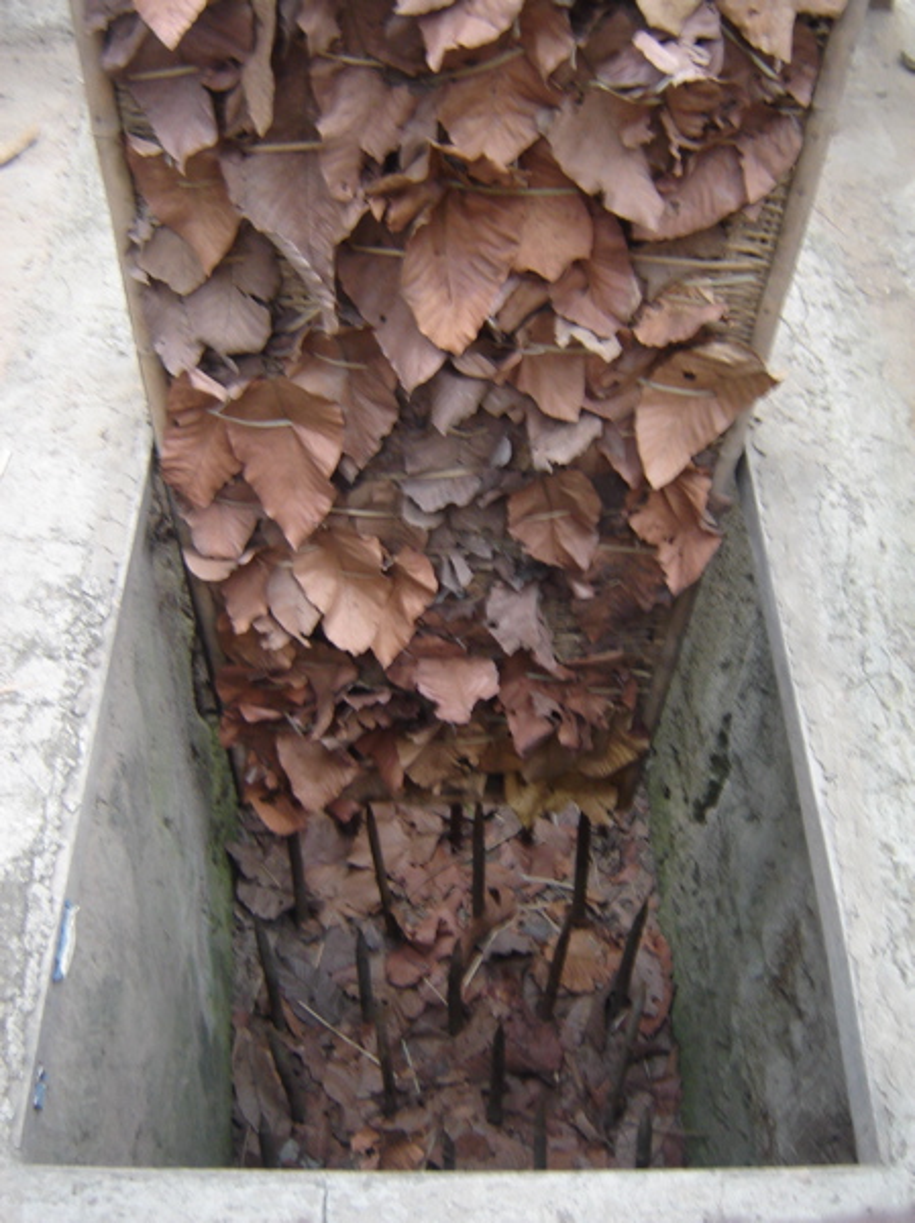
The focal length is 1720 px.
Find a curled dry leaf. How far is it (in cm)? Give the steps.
Location: (288, 451)
Endpoints: (270, 380), (308, 535)
Span in pixels = sqrt((308 - 270)^2 + (535 - 380)^2) = 160 px
Actual span ≈ 20.5 cm
Depth = focal length * actual span / span in pixels = 1720 * 20.5 / 160 = 220.4 cm
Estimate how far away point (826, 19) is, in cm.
195.4
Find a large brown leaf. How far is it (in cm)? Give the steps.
Location: (294, 215)
Endpoints: (255, 155), (335, 327)
Span in pixels = sqrt((335 - 255)^2 + (327 - 155)^2) = 190 px
Actual span ≈ 22.4 cm
Depth = focal length * actual span / span in pixels = 1720 * 22.4 / 190 = 202.8 cm
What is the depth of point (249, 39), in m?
1.949
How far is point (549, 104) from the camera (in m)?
1.975
